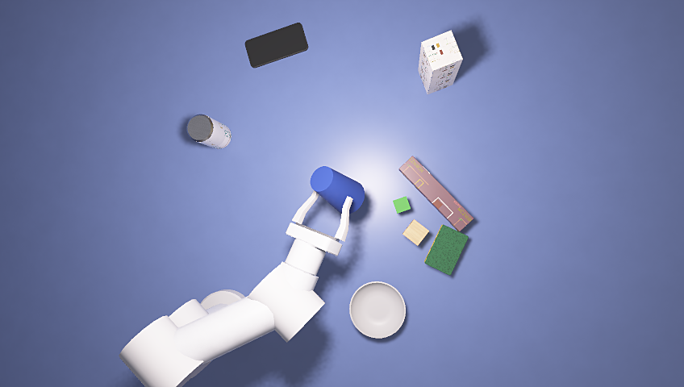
Q1. The block at <401, 205> is how far from the camera? Answer in cm.
A1. 106.6 cm

Q2. Looking at this photo, what's the depth of the box at <435, 193>? Answer in cm.
A2. 106.3 cm

Q3. camera to the sponge at <446, 249> distance pls
Answer in cm.
A3. 106.8 cm

Q4. What's the distance to the can at <208, 131> from the camera position? Answer in cm.
A4. 105.9 cm

Q5. Quick one: depth of point <206, 126>? Answer in cm.
A5. 106.0 cm

